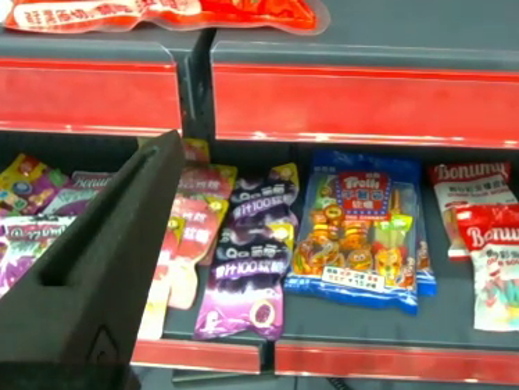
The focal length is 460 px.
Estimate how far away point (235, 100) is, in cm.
24.5
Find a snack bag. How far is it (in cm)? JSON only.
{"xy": [357, 243], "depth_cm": 48.3}
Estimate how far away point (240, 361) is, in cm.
43.8
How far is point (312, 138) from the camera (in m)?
0.248
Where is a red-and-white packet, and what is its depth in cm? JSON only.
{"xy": [468, 182], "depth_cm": 54.5}
